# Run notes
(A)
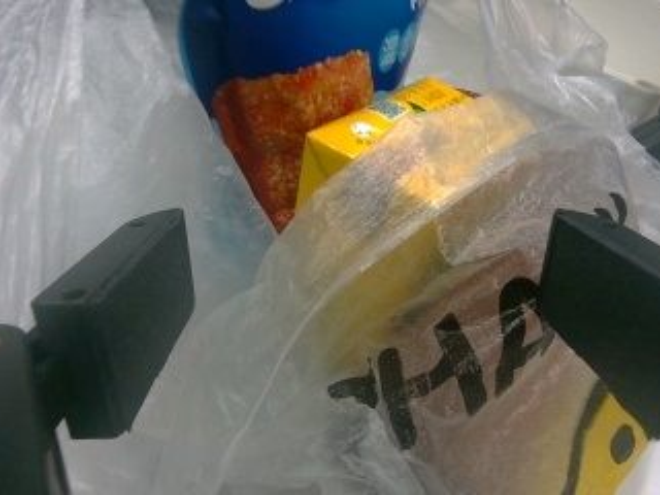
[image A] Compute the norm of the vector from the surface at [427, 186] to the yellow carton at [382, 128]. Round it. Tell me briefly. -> Around 3 cm.
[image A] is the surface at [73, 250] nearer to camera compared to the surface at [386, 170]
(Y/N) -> N
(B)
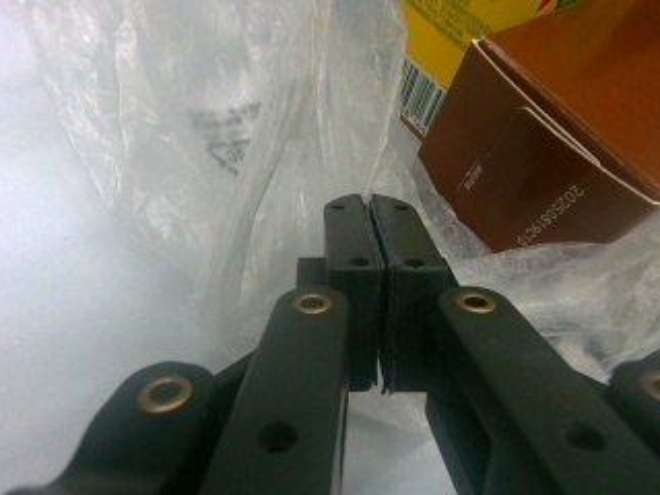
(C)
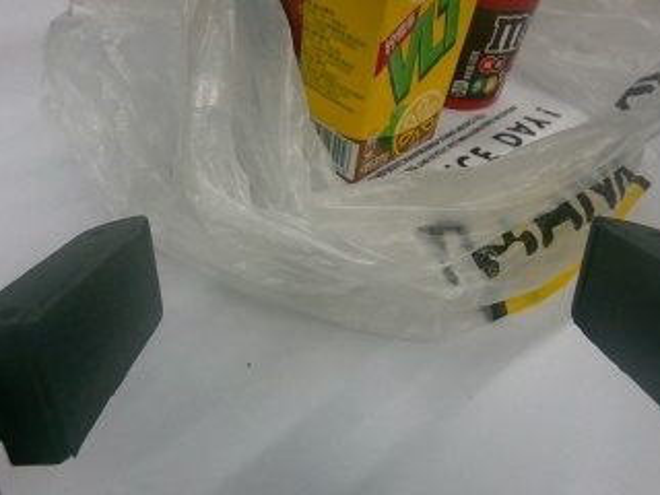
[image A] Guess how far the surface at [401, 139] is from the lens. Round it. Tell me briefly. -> 12 cm or so.
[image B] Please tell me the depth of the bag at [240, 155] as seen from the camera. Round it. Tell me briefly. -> Its depth is about 12 cm.
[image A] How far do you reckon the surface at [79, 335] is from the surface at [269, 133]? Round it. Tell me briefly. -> It comes to 11 cm.
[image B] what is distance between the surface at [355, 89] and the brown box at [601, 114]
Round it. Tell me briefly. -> Straight line: 6 cm.
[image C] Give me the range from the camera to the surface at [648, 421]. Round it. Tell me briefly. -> I'd say 15 cm.
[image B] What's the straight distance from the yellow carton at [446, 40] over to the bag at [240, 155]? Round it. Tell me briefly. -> Approximately 7 cm.
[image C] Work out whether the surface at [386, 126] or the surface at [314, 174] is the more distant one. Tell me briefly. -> The surface at [386, 126] is further away.
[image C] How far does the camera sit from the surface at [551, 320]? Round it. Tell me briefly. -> Roughly 17 cm.
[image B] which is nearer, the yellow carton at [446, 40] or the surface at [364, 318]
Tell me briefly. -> The surface at [364, 318] is nearer.
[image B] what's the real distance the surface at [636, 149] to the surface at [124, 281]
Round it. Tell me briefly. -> They're about 12 cm apart.
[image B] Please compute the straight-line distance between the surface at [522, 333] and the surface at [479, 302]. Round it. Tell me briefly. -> The distance is about 1 cm.
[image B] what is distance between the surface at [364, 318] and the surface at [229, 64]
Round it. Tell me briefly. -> I'd say 9 cm.
